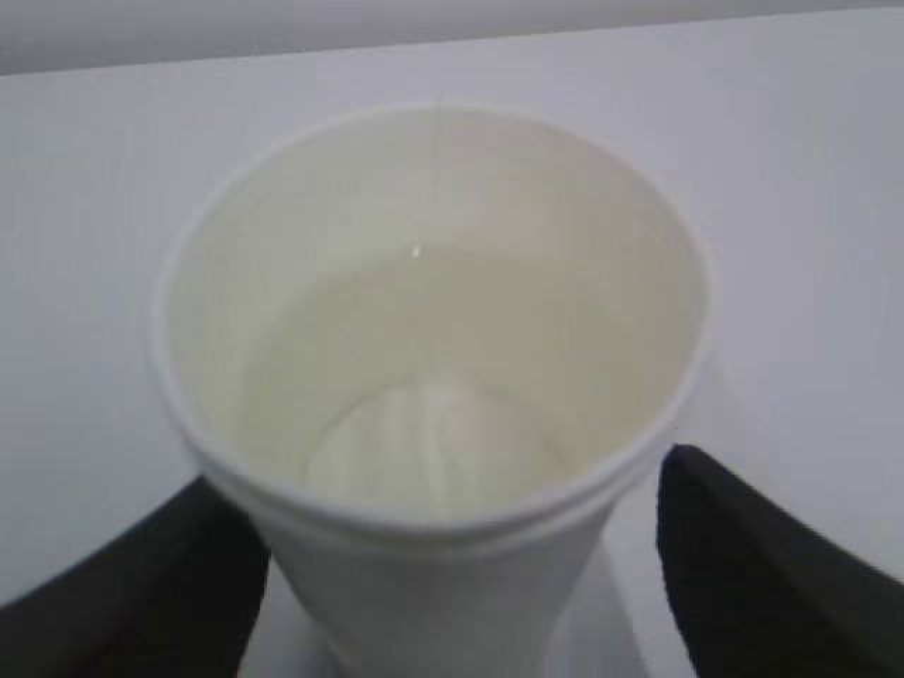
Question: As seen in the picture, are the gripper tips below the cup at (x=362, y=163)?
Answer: Yes.

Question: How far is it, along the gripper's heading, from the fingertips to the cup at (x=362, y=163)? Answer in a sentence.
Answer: To be level with the cup at (x=362, y=163), the gripper must still advance 0.9 centimeters.

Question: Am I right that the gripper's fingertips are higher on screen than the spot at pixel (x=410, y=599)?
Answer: Yes.

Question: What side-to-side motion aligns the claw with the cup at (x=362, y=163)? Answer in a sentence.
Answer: The left/right gap between the gripper fingers and the cup at (x=362, y=163) measures 1.7 centimeters to the left.

